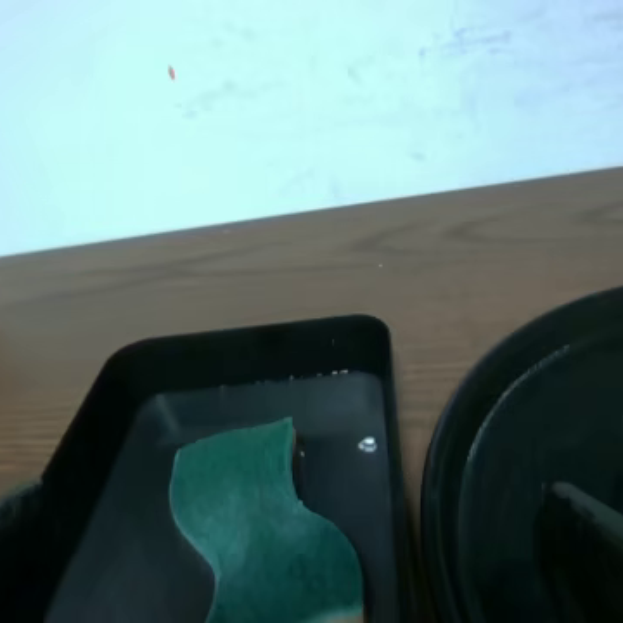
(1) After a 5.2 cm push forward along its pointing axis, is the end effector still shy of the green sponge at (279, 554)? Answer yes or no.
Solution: yes
